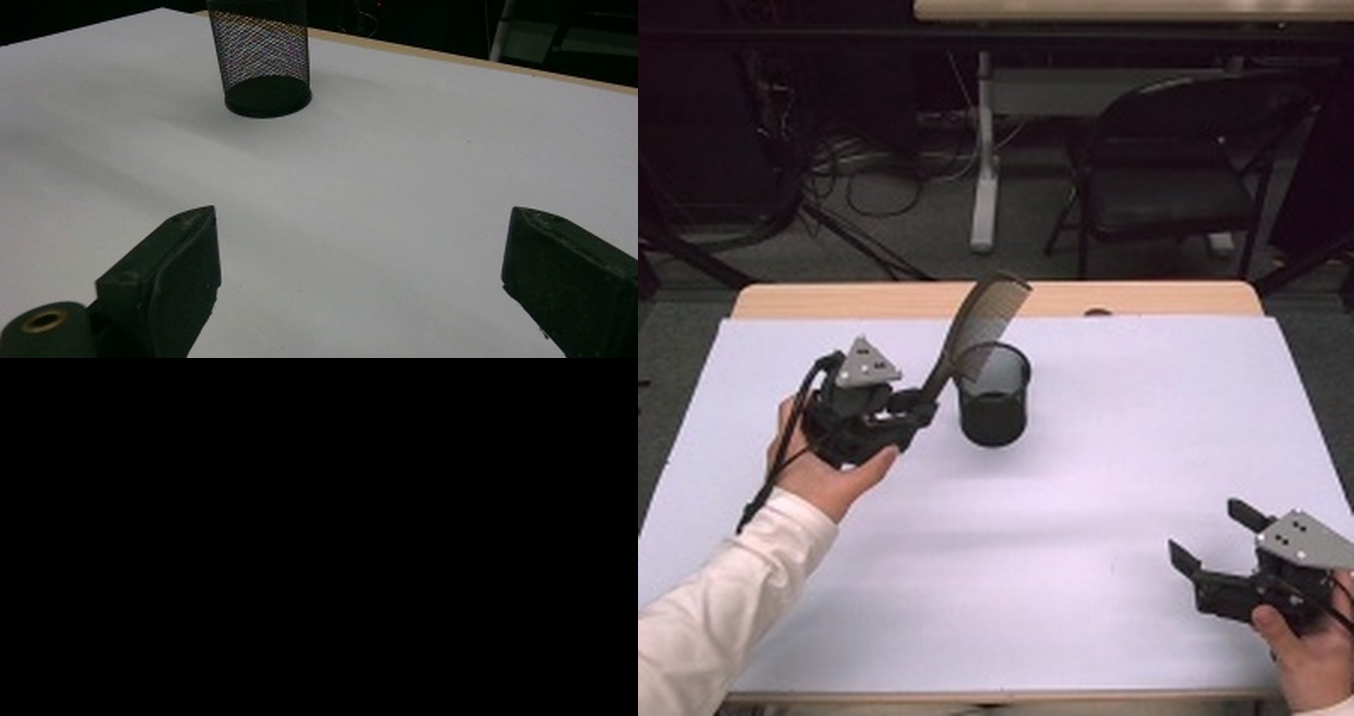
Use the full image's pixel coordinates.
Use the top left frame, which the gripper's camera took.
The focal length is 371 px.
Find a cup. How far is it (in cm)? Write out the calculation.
Position in the image: (262, 59)
Edge pixels: (219, 59), (309, 55)
Size in pixels = sqrt((309 - 219)^2 + (59 - 55)^2) = 90 px
Real size ≈ 7.6 cm
Depth = focal length * real size / size in pixels = 371 * 7.6 / 90 = 31.3 cm
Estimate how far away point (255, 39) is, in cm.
28.5
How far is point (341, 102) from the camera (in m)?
0.350
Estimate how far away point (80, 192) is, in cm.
25.1
